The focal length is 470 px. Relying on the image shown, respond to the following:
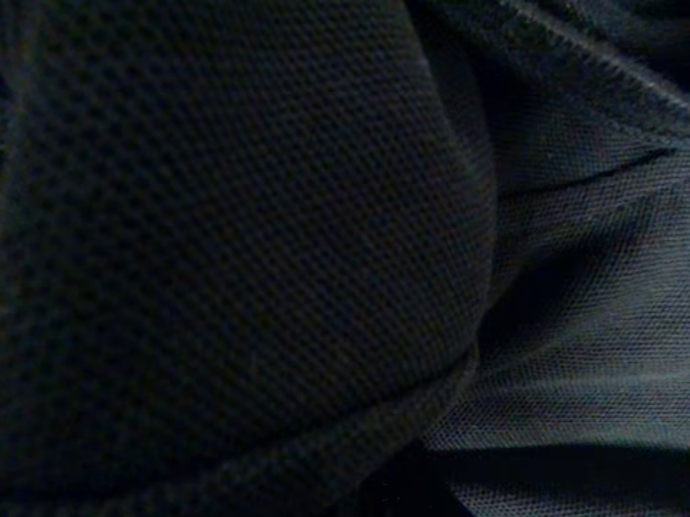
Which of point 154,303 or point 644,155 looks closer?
point 154,303

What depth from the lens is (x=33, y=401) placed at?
0.046 m

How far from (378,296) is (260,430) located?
2.3 centimetres

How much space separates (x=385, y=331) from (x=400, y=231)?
14 millimetres

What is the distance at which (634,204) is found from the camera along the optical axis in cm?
9.4

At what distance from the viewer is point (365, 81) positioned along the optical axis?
0.202ft

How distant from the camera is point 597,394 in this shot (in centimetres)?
10.2

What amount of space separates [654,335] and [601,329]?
0.48 inches

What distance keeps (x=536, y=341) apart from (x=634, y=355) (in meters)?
0.023

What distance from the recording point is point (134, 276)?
0.158 ft

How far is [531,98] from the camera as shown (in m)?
0.090

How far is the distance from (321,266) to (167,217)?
0.019 m

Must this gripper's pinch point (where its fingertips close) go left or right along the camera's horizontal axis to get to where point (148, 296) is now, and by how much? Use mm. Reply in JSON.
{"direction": "left", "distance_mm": 22}

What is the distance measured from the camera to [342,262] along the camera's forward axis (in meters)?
0.061

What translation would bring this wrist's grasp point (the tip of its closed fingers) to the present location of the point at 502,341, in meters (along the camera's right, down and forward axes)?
(0.031, -0.016, 0.002)

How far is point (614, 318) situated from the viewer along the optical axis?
97 mm

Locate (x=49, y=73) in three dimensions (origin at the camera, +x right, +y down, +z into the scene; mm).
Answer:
(-28, -18, 45)

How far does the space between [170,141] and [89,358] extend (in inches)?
0.92

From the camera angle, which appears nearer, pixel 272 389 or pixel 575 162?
pixel 272 389

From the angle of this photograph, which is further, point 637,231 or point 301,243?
point 637,231

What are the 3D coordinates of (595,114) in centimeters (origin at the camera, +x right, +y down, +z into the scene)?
(4.9, -2.8, 8.9)

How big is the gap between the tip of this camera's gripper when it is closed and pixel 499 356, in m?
0.034

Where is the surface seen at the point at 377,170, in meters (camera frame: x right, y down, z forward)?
(0.004, -0.012, 0.063)

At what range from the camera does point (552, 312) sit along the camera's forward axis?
96mm
